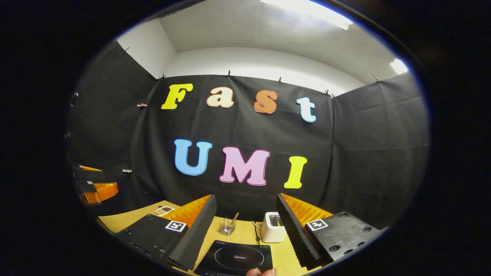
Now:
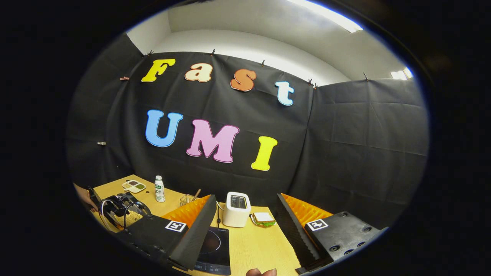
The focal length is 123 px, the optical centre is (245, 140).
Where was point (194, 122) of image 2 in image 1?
[224, 149]
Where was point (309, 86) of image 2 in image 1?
[327, 98]
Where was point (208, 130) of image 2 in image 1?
[239, 156]
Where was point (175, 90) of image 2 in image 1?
[199, 117]
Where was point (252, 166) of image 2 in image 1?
[285, 186]
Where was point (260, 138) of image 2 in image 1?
[290, 158]
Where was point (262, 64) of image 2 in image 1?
[280, 82]
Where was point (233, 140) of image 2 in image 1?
[265, 164]
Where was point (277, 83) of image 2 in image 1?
[298, 100]
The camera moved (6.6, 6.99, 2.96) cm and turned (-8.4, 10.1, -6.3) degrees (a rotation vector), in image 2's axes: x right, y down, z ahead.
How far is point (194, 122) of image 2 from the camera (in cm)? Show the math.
Same point in image 1: (224, 149)
Lens distortion: too large to triangulate
Depth ≈ 89.8 cm
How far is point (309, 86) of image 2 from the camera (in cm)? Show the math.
Same point in image 1: (327, 98)
Lens distortion: too large to triangulate
Depth ≈ 111.8 cm
